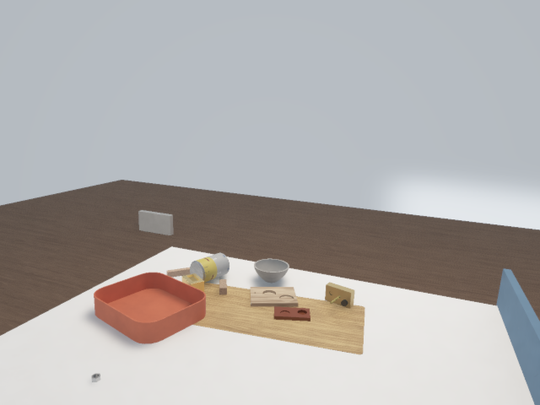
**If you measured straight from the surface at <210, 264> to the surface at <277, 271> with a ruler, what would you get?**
23cm.

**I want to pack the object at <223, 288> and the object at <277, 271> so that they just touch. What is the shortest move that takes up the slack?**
10cm.

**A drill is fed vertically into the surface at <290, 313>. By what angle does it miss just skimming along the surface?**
86 deg.

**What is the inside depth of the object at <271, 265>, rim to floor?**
5cm.

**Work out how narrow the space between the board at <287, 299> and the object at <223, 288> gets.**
7cm.

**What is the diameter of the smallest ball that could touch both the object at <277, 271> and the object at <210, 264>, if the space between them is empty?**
8cm.

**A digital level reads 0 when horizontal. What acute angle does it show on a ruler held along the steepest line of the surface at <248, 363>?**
0 deg.

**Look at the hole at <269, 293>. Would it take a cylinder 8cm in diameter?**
No.

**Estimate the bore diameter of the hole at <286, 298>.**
4cm.

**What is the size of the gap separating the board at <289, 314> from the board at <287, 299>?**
2cm.

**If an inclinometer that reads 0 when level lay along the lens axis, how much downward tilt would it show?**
13 deg.

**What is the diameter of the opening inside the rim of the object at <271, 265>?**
11cm.

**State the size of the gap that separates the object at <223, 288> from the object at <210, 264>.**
3cm.

